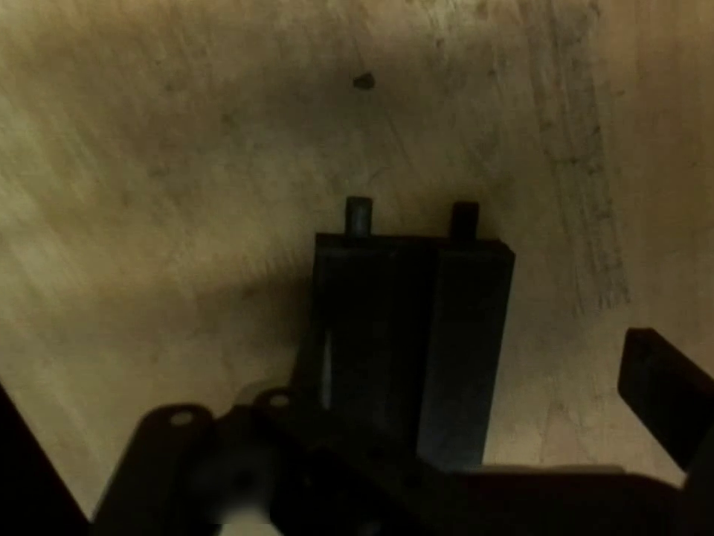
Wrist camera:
(1) Has pixel (536, 112) got more than 13 cm of space between it and the camera? Yes or no?
Solution: Yes.
(2) please estimate depth for pixel (645, 334)
I need it in centimetres.
Solution: The camera is 14.8 cm from pixel (645, 334).
(3) Camera distance of pixel (641, 53) (centimetres)?
Solution: The depth is 16.6 cm.
(4) Going by depth from the camera, is pixel (585, 147) the nearer one relative to pixel (548, 365)? Yes or no?
Solution: Yes.
(5) How far from the camera would you say pixel (281, 303) is (centimetres)?
Solution: Roughly 18.9 cm from the viewpoint.
(6) I want to know how far pixel (317, 219) is from the camera. I need it in centimetres.
Solution: 18.0 cm from the camera.
(7) how far pixel (281, 303) from pixel (585, 147)
I need it in centimetres.
Solution: That's roughly 11.4 cm.
